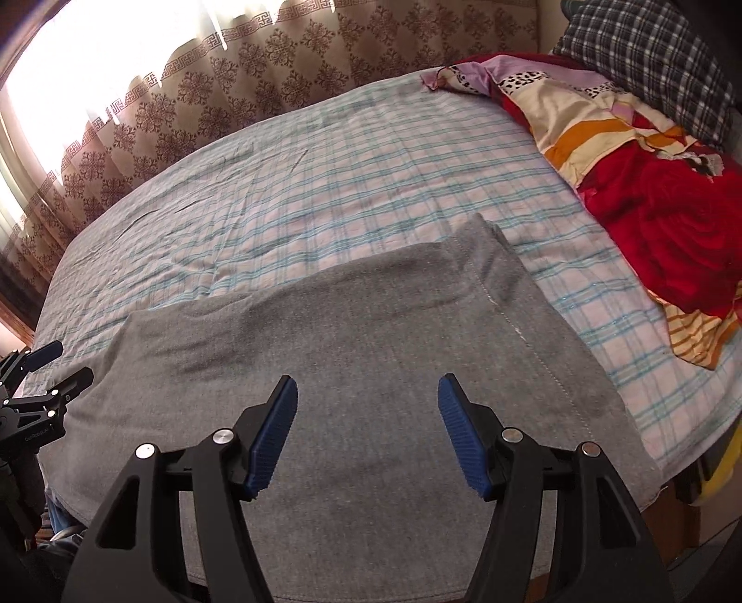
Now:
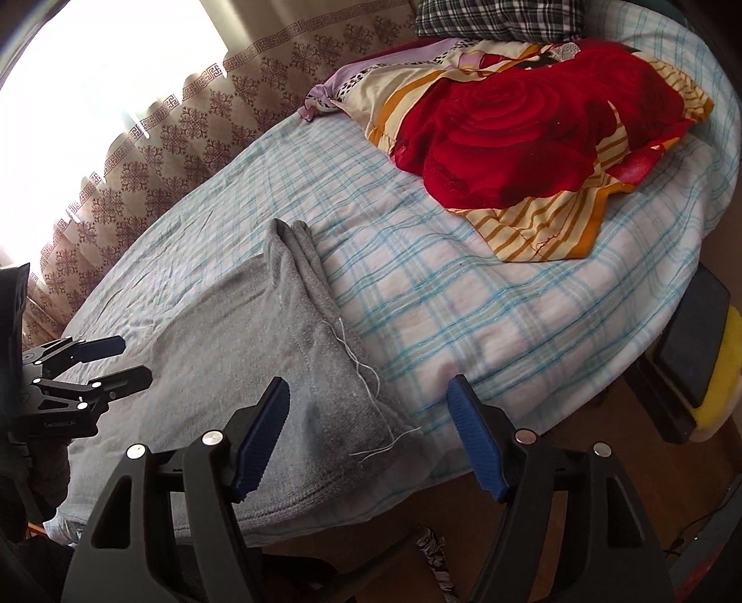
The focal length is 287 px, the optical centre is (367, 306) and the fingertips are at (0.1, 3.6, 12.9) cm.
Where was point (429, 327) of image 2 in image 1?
[643, 401]
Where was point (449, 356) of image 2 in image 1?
[658, 431]
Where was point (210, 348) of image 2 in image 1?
[377, 359]
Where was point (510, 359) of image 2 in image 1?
[684, 438]
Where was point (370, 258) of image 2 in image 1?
[587, 310]
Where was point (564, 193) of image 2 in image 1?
[718, 319]
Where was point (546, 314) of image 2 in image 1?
[699, 409]
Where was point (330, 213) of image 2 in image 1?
[517, 225]
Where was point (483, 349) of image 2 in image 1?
[673, 428]
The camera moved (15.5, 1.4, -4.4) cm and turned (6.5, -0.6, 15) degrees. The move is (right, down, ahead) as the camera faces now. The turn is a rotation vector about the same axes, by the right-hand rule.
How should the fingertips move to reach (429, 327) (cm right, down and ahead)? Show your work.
Match in image 1: (643, 401)
Lens distortion: too large to triangulate
Depth by eye ≈ 14.3 cm
Right of the camera = (x − centre x) × depth ÷ focal length = (429 − 367) × 14.3 ÷ 287 = 3.1 cm
Down from the camera = (y − centre y) × depth ÷ focal length = (327 − 306) × 14.3 ÷ 287 = 1.0 cm
Offset = (right, down, depth) − fingertips = (3.1, 1.0, 14.3) − (0.1, 3.6, 12.9) = (3.0, -2.6, 1.4) cm
Would closing now pinch that exact spot? no
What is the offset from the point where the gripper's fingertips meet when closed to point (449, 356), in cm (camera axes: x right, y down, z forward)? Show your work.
Match in image 1: (658, 431)
Lens distortion: too large to triangulate
Depth by eye ≈ 12.7 cm
Right of the camera ≈ 3.8 cm
Down from the camera ≈ 2.3 cm
Offset = (right, down, depth) − fingertips = (3.8, 2.3, 12.7) − (0.1, 3.6, 12.9) = (3.7, -1.3, -0.2) cm
Would closing now pinch that exact spot? maybe
